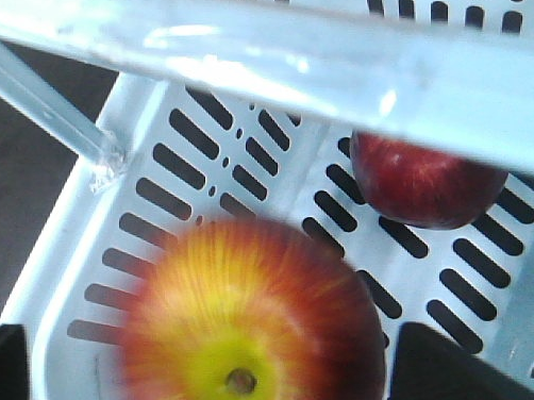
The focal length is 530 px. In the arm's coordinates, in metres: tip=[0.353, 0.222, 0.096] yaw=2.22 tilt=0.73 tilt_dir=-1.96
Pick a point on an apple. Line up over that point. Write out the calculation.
Apple: at (249, 381)
Spot straight below the gripper: (246, 364)
Gap right in the image ≈ 0.000 m
Gap up in the image ≈ -0.005 m
Image right, in the arm's axes = (cos(yaw), sin(yaw)) = (cos(2.22), sin(2.22)) = (-0.605, 0.797)
Image up, in the arm's axes = (-sin(yaw), cos(yaw)) = (-0.797, -0.605)
Move = gap right × image right + gap up × image up = 0.000 × (-0.605, 0.797) + (-0.005) × (-0.797, -0.605) = (0.004, 0.003) m
Goal = tip + move = (0.353, 0.222) + (0.004, 0.003) = (0.357, 0.225) m
Length of the move = √(0.004² + 0.003²) = 0.005 m
Already lined up (within 0.02 m)? 0.005 < 0.02, so yes
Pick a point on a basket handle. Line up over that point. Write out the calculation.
Basket handle: at (297, 56)
Spot straight below the gripper: (246, 364)
Gap right in the image ≈ 0.031 m
Gap up in the image ≈ 0.046 m
Image right, in the arm's axes = (cos(yaw), sin(yaw)) = (cos(2.22), sin(2.22)) = (-0.605, 0.797)
Image up, in the arm's axes = (-sin(yaw), cos(yaw)) = (-0.797, -0.605)
Move = gap right × image right + gap up × image up = 0.031 × (-0.605, 0.797) + 0.046 × (-0.797, -0.605) = (-0.055, -0.003) m
Goal = tip + move = (0.353, 0.222) + (-0.055, -0.003) = (0.298, 0.219) m
Length of the move = √((-0.055)² + (-0.003)²) = 0.055 m
Already lined up (within 0.02 m)? 0.055 ≥ 0.02, so no
